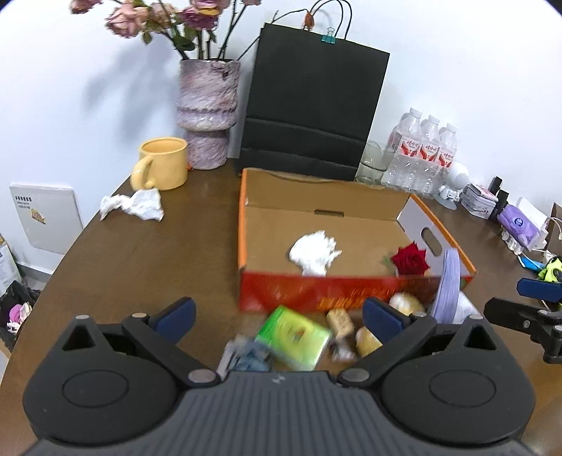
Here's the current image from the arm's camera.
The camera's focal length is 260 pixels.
Q1. Assuming the lens faces south, is the white tissue wad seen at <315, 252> west or east of the purple vase?
A1. west

Q2. Moving a pointer rightward across the image, is the white tissue wad reached after the purple vase?
A2. yes

Q3. Would placing the cardboard box seen at <369, 222> require less free space than placing the yellow mug?
A3. no

Q4. Which item needs a wide doorway for the arm to carry it through, the cardboard box seen at <369, 222> or the yellow mug?
A4. the cardboard box

Q5. Taking image rows numbered from the top, is the row of the white tissue wad minus the row of the yellow mug positive or negative?
A5. positive

Q6. If the camera swivels sideways, in which direction, right or left, is the cardboard box seen at <369, 222> lost before it is ever centred?
A6. left

